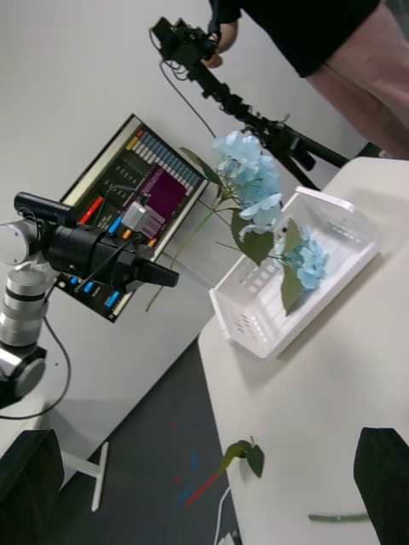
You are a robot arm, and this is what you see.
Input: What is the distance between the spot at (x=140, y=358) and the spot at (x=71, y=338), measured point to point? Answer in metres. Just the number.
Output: 0.579
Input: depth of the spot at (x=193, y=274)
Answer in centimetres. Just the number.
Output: 256.5
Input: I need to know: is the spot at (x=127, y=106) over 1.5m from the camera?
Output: yes
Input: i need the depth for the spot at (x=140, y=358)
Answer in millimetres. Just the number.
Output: 2798
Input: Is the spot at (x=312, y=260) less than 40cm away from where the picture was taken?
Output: no
